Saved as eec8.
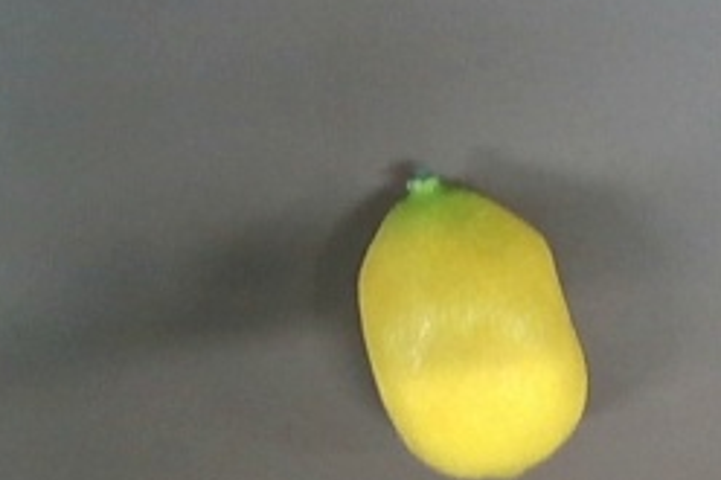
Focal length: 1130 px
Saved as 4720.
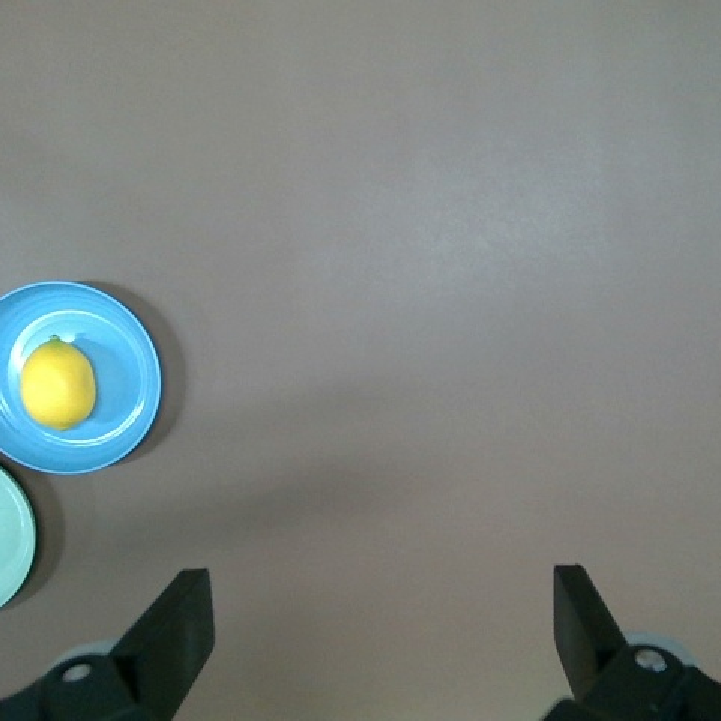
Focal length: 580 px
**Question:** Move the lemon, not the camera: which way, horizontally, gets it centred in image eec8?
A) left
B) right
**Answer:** A

